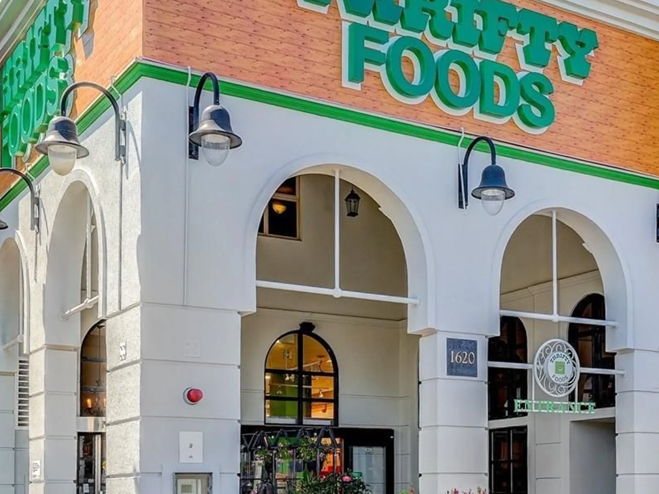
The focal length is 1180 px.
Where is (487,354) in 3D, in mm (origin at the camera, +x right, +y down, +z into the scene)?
(2226, 1513, 16519)

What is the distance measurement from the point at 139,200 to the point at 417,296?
3.84m

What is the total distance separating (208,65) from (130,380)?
3627 millimetres

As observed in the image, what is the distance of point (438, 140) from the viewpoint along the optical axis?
15229 millimetres

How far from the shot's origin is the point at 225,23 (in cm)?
1376

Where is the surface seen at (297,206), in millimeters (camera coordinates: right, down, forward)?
(-552, -702, 20718)

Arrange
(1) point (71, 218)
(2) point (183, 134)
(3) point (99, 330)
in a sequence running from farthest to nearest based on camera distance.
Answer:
(3) point (99, 330) > (1) point (71, 218) > (2) point (183, 134)

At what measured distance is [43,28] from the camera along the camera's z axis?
1648 centimetres

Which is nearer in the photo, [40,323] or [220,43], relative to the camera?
[220,43]

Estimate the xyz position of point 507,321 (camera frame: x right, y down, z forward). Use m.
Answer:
(3.27, 1.36, 21.50)

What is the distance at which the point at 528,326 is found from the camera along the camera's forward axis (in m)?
20.5

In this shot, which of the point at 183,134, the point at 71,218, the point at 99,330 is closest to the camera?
the point at 183,134

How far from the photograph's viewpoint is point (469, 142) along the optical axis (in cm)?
1541

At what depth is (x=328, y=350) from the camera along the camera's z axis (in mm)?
20892

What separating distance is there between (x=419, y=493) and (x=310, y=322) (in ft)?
20.0

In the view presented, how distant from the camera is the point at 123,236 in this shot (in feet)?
44.3

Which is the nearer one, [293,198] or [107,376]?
[107,376]

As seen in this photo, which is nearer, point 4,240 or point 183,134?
point 183,134

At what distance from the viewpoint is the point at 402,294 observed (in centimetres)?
2128

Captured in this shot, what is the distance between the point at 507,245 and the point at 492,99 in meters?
5.41

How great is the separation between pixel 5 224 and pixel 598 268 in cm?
904

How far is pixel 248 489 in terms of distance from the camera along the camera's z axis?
55.2ft

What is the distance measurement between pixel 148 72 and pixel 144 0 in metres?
0.80
